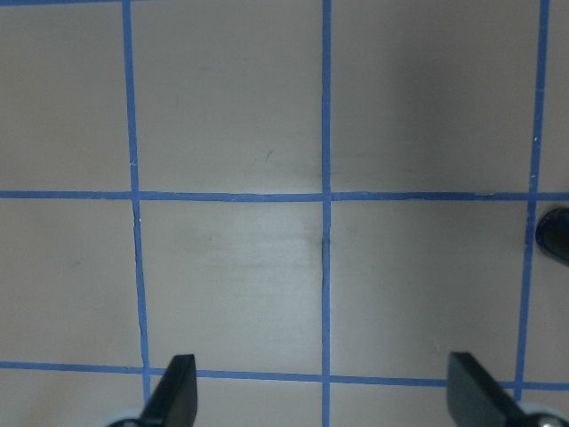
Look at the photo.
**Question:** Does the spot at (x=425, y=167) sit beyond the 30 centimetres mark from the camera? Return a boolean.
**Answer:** True

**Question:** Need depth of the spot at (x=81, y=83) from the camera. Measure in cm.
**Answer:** 50.7 centimetres.

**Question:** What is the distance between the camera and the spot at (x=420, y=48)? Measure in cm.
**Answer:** I'd say 46.6 centimetres.

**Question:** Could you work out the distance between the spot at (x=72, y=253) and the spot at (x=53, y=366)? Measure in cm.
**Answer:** Somewhere around 16.8 centimetres.

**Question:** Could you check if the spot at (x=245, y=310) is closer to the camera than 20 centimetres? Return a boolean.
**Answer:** False

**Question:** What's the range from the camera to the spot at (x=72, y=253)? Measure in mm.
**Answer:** Its depth is about 541 millimetres.

